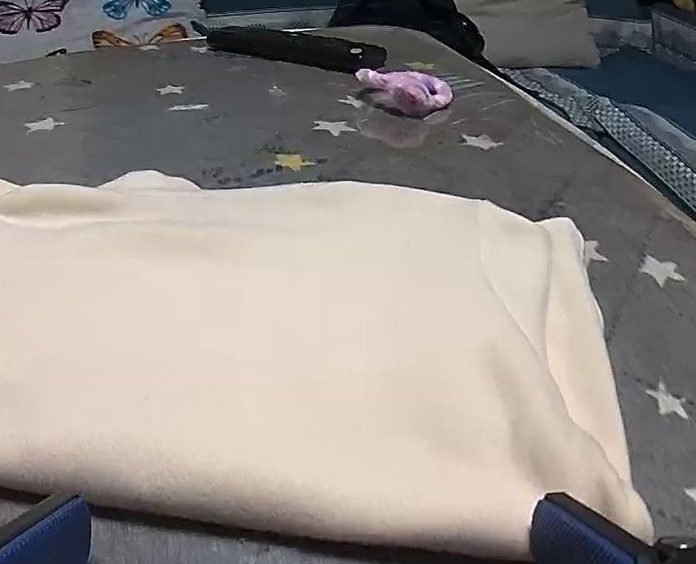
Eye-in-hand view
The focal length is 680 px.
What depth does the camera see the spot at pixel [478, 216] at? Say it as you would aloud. two hundred fifty-one millimetres
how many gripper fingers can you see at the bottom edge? there are two gripper fingers.
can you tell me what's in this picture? a folded cream-colored cloth lies on a grey surface with a star pattern, with a few small items behind it and blue gripper fingers in front.
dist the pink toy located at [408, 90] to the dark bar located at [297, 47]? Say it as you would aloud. one hundred fifty-three millimetres
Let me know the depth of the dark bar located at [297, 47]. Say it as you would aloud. five hundred thirty-eight millimetres
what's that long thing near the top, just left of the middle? it's a long, dark, bar-shaped object lying on the surface.
